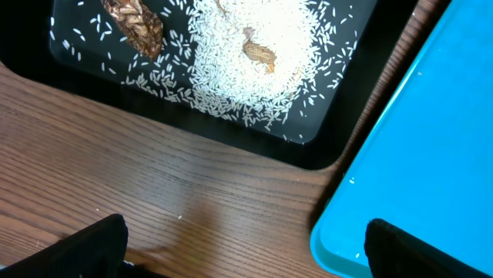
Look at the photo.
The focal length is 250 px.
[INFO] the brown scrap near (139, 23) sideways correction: left: 0.078 meters
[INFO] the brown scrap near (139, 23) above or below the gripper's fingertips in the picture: above
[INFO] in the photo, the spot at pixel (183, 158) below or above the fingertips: above
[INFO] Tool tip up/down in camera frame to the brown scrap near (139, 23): up
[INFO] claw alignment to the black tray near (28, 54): left: 0.167 meters / up: 0.047 meters
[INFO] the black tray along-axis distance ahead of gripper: 0.127 meters
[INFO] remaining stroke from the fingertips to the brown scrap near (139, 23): 0.130 meters
